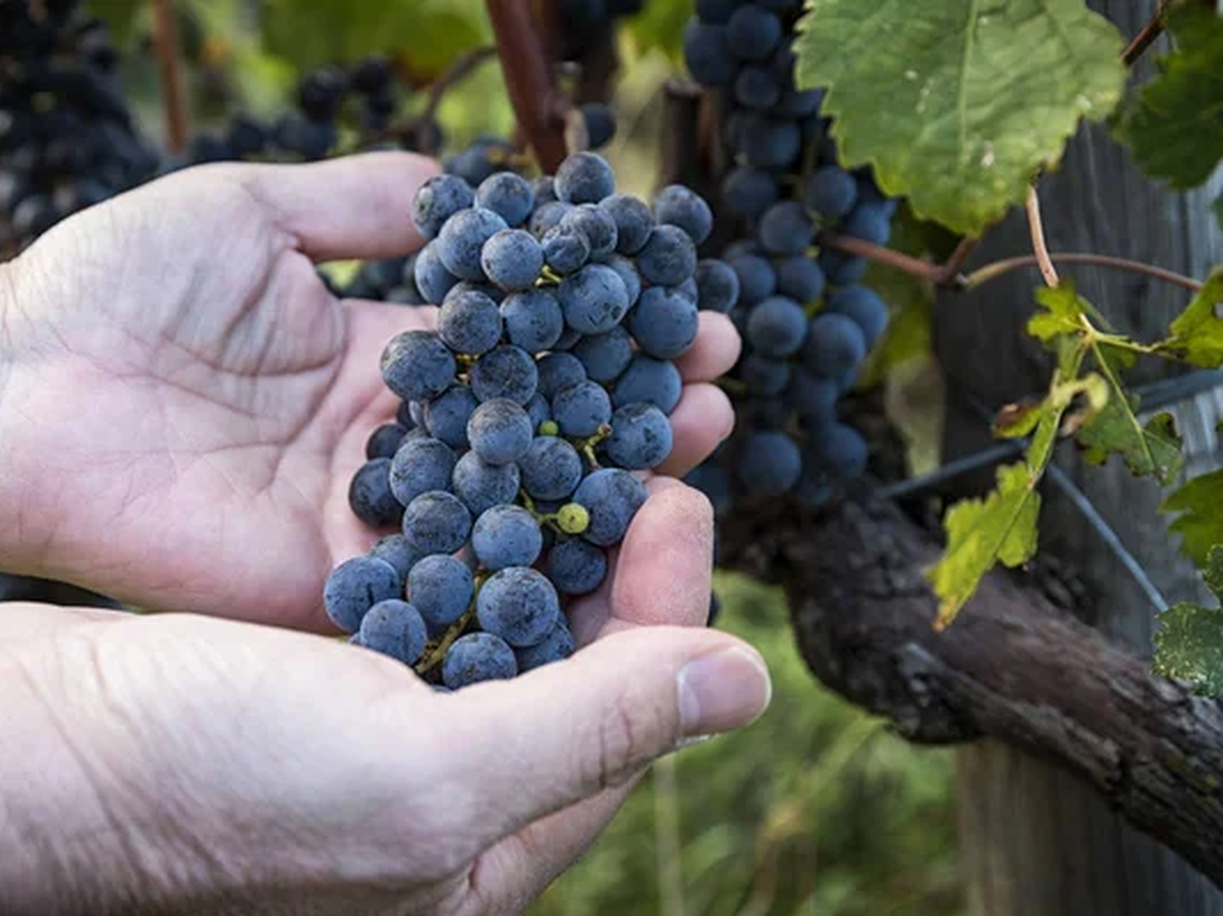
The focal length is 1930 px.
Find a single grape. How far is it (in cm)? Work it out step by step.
Pixel: (517, 607)
Edges: (478, 602), (561, 611)
Size in pixels = √((561 − 478)² + (611 − 602)²) = 83 px
Real size ≈ 1.8 cm
Distance = focal length × real size ÷ size in pixels = 1930 × 1.8 ÷ 83 = 41.9 cm
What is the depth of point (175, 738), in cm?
38.6
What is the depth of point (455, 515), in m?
0.430
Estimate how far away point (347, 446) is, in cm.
54.2
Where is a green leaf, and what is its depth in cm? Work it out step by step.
Pixel: (987, 538)
Edges: (937, 625), (1035, 471)
Size in pixels = √((1035 − 937)² + (625 − 471)²) = 183 px
Real size ≈ 4.2 cm
Distance = focal length × real size ÷ size in pixels = 1930 × 4.2 ÷ 183 = 44.3 cm
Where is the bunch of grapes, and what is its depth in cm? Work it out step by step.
Pixel: (522, 416)
Edges: (430, 678), (609, 168)
Size in pixels = √((609 − 430)² + (678 − 168)²) = 541 px
Real size ≈ 12.4 cm
Distance = focal length × real size ÷ size in pixels = 1930 × 12.4 ÷ 541 = 44.2 cm
